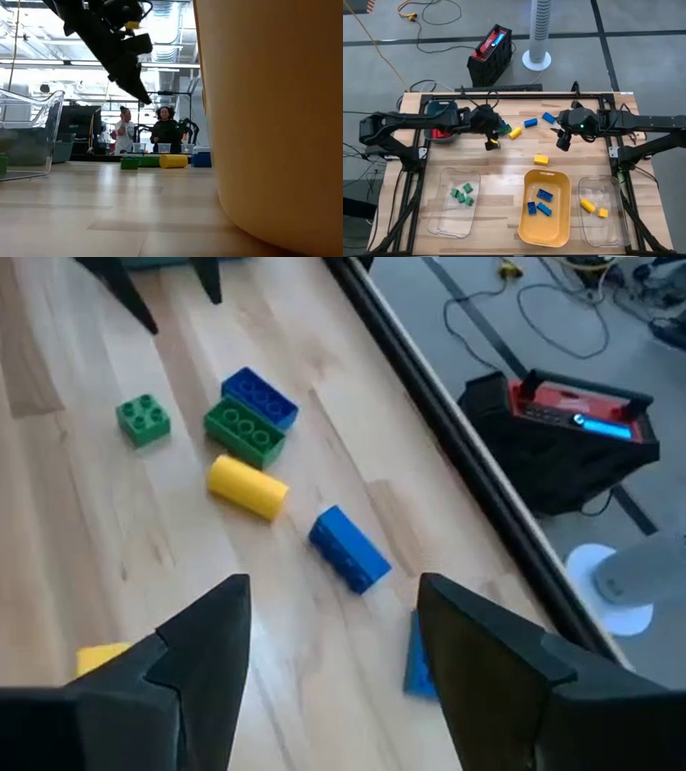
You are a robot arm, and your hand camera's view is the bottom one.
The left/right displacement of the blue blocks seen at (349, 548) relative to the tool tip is 1.4 in right.
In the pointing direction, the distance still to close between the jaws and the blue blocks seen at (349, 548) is 8.5 in.
